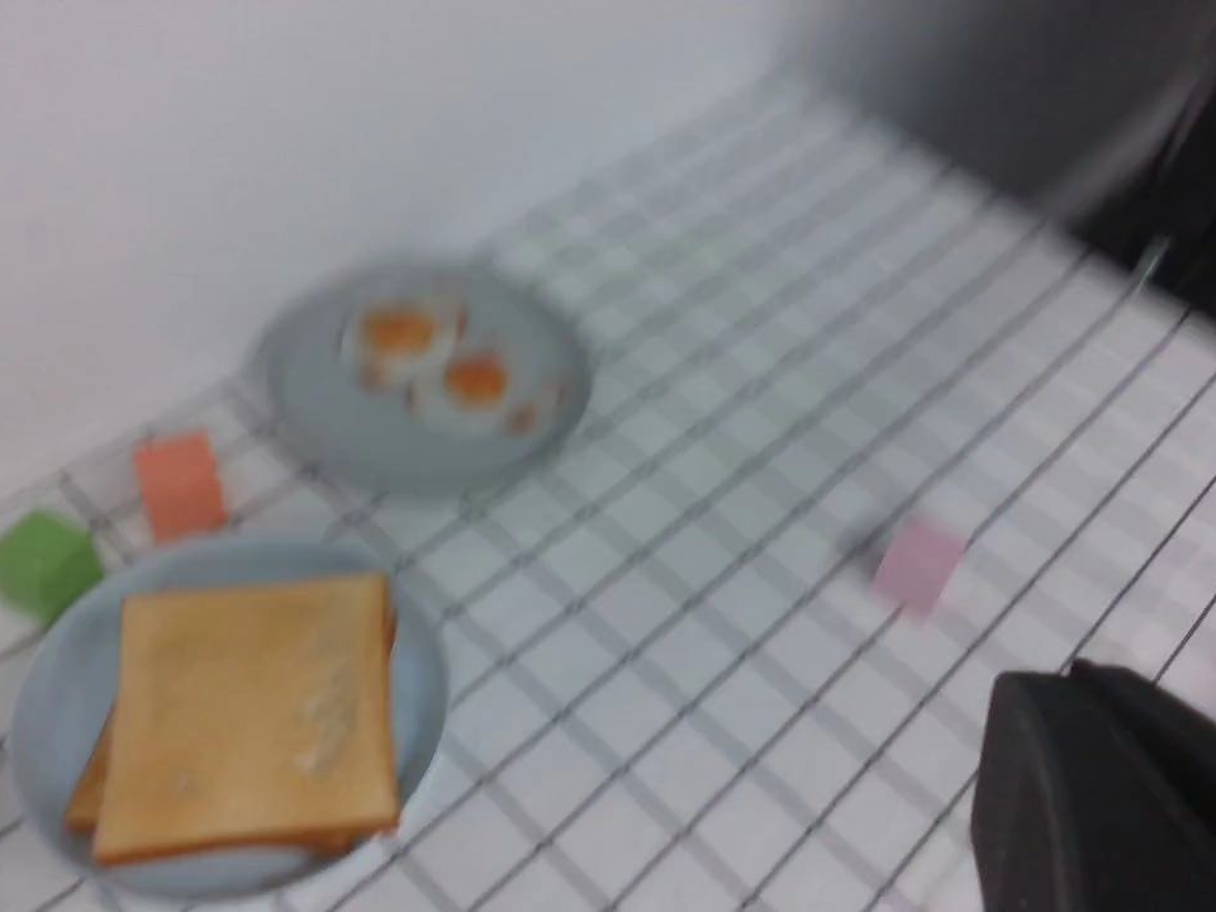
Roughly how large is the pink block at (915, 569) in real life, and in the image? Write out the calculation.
True size ≈ 4.5 cm
Endpoints: (899, 602), (937, 526)
Size in the image = √((937 - 899)² + (602 - 526)²) = 85 px
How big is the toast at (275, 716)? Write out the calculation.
True size ≈ 10.7 cm
Endpoints: (112, 727), (388, 709)
Size in the image = √((388 - 112)² + (727 - 709)²) = 277 px
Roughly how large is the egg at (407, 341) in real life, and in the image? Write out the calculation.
True size ≈ 7.1 cm
Endpoints: (340, 347), (460, 337)
Size in the image = √((460 - 340)² + (347 - 337)²) = 120 px
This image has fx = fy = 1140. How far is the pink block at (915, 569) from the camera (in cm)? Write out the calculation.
Depth = focal length × true size / size in the image = 1140 × 4.5 / 85 = 60.4 cm
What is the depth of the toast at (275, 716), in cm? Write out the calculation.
Depth = focal length × true size / size in the image = 1140 × 10.7 / 277 = 44.0 cm
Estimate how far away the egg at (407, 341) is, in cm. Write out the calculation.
Depth = focal length × true size / size in the image = 1140 × 7.1 / 120 = 67.5 cm
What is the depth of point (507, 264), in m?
0.77
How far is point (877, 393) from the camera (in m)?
0.73
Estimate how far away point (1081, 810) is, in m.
0.09
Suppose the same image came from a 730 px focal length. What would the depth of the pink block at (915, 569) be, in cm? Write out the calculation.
Depth = focal length × true size / size in the image = 730 × 4.5 / 85 = 38.6 cm
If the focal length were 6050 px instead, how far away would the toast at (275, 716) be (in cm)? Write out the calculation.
Depth = focal length × true size / size in the image = 6050 × 10.7 / 277 = 233.7 cm
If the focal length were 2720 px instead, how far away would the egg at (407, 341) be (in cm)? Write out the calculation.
Depth = focal length × true size / size in the image = 2720 × 7.1 / 120 = 160.9 cm
